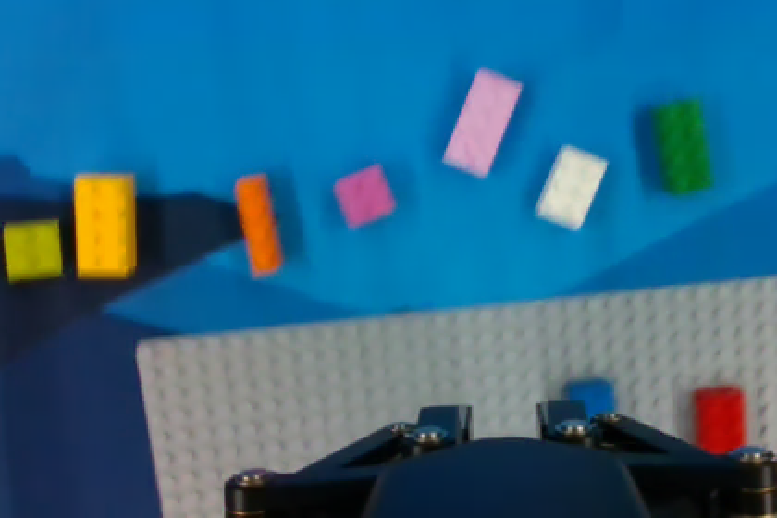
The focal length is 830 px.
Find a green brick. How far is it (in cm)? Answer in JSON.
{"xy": [685, 172], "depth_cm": 30.5}
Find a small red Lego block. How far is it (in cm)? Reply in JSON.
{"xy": [718, 400], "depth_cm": 32.0}
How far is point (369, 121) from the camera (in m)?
0.302
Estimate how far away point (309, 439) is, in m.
0.322
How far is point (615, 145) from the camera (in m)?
0.307
